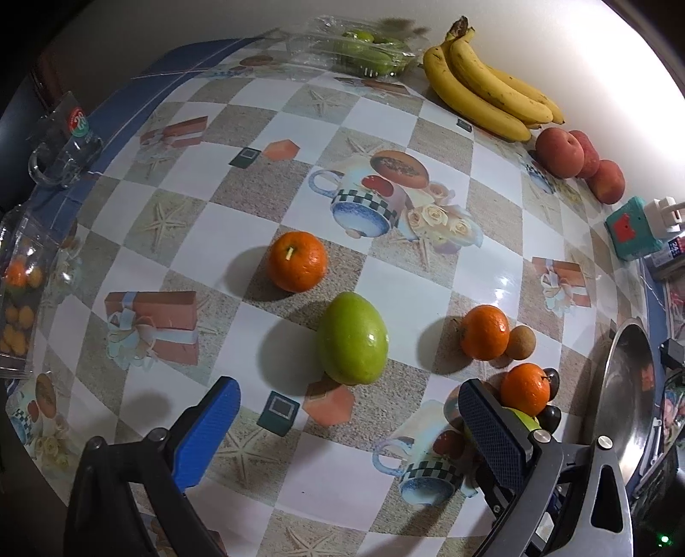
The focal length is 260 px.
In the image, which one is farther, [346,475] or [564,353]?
[564,353]

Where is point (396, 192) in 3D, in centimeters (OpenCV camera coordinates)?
(4.0, -8.8, 19.7)

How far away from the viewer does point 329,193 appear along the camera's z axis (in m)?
0.190

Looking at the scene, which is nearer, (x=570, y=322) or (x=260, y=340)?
(x=260, y=340)

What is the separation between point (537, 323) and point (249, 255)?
0.783ft

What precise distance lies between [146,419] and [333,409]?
13.6 centimetres

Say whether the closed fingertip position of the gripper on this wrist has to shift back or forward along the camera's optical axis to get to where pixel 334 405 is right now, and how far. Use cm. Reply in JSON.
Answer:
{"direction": "forward", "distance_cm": 2.2}

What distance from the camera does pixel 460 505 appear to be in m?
0.141

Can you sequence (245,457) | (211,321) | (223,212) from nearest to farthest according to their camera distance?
(245,457)
(211,321)
(223,212)

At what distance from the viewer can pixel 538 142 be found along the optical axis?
9.19 inches

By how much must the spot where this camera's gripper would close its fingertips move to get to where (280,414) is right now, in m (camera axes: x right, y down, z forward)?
(-0.040, 0.034, 0.016)

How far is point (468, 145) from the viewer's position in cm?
22.6

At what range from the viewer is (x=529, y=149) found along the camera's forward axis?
25.4cm

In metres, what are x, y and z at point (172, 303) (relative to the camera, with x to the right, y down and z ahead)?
(-0.123, 0.001, 0.156)

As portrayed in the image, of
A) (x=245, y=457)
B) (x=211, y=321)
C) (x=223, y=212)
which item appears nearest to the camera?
(x=245, y=457)

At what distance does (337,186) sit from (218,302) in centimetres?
12.4

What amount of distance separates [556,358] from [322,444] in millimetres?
212

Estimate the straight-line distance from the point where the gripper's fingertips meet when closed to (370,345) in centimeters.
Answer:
1.7

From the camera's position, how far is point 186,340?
151 millimetres

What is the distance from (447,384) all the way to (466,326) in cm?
4.3

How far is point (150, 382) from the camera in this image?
0.457 ft

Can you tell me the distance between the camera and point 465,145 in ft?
0.740

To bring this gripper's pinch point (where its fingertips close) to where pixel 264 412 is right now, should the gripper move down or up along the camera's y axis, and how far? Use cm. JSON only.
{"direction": "down", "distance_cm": 3.3}

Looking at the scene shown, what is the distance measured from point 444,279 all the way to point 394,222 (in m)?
0.057

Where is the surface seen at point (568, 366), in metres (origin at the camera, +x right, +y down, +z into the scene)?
(0.212, 0.062, 0.179)

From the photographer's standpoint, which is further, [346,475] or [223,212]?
[223,212]

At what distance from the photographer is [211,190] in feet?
0.595
